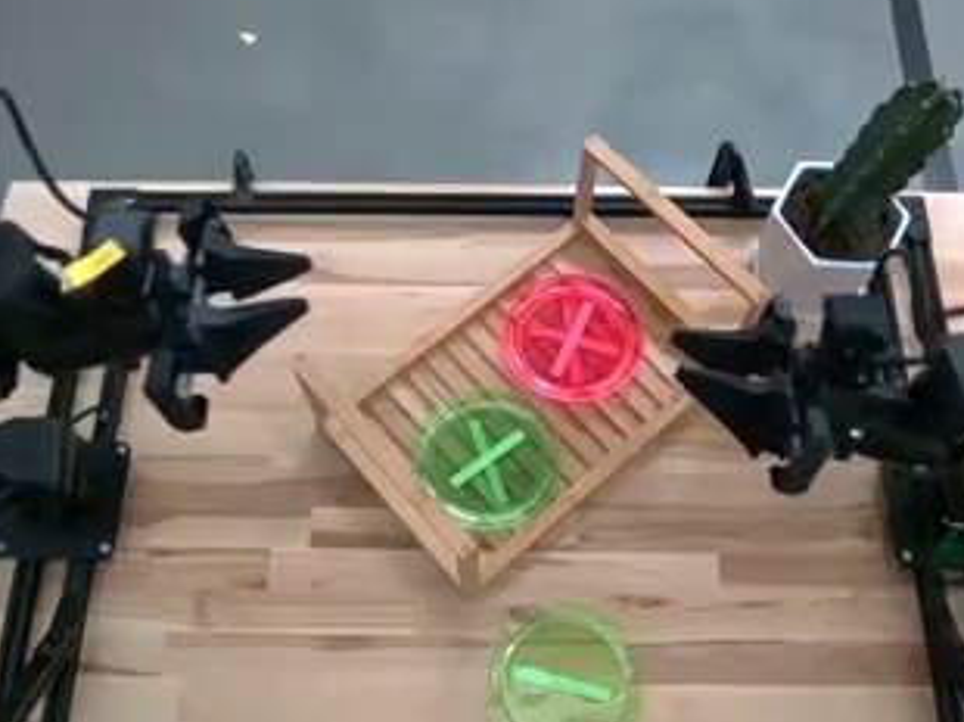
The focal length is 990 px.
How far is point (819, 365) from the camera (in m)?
0.71
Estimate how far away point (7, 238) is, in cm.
61.6
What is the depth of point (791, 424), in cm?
66.9
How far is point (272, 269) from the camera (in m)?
0.69
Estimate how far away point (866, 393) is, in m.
0.69
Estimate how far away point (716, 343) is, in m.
0.73
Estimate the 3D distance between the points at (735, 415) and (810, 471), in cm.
6.9
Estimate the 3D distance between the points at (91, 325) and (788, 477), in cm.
47.4
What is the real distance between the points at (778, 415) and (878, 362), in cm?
7.3
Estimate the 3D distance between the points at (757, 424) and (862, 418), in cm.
7.8
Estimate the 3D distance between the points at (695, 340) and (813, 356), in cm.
8.4
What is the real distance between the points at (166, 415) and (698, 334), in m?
0.38
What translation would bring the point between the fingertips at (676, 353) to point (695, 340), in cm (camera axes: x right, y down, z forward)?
1.7, -0.9, 1.8
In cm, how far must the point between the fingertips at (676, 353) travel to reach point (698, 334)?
2.8
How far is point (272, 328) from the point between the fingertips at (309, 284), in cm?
3.9
